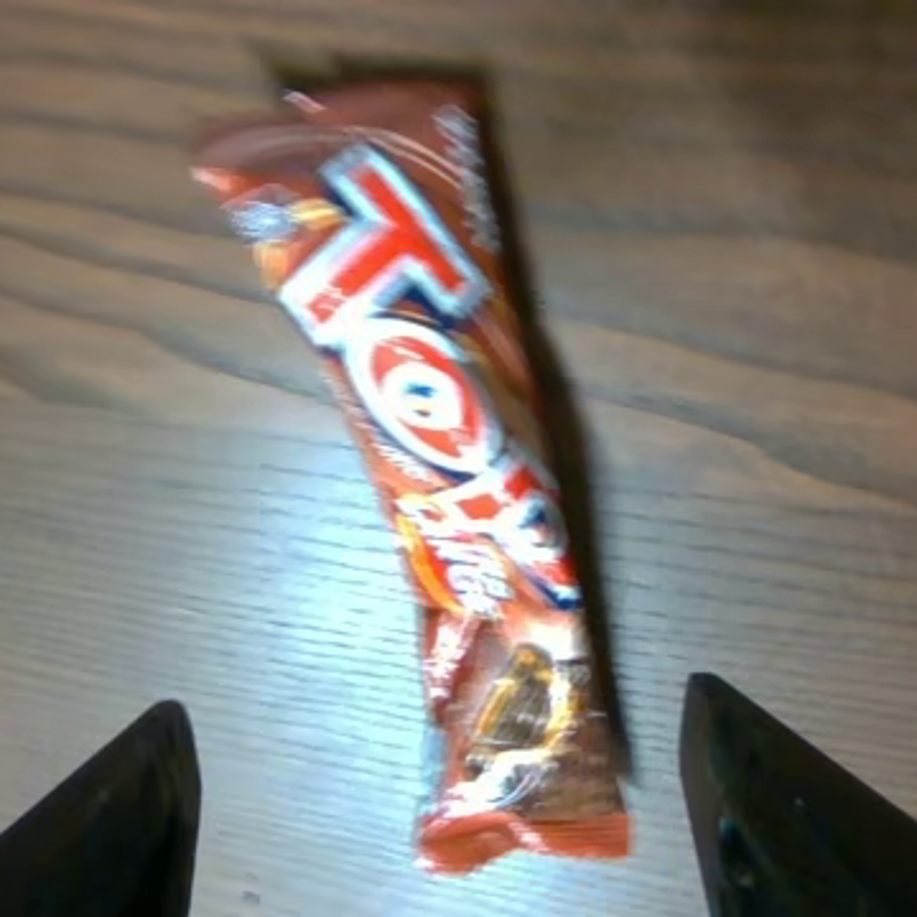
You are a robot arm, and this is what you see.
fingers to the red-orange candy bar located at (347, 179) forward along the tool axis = 7.6 cm
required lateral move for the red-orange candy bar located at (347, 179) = left
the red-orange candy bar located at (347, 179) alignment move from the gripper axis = left: 1.2 cm and up: 5.5 cm
